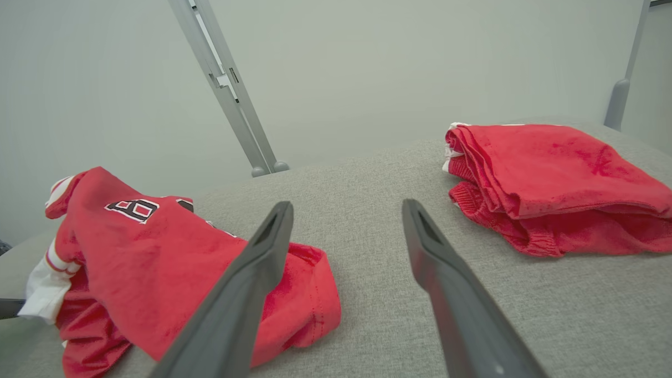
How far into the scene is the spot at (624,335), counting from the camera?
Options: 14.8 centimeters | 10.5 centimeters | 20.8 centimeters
14.8 centimeters

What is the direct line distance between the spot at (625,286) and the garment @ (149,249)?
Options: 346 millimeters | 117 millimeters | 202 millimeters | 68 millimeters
346 millimeters

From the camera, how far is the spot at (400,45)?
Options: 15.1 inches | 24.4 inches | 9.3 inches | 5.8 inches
24.4 inches

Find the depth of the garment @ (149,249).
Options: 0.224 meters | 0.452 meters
0.224 meters

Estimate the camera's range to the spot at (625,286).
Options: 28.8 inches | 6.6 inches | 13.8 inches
6.6 inches

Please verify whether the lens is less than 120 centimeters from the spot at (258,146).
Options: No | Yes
Yes

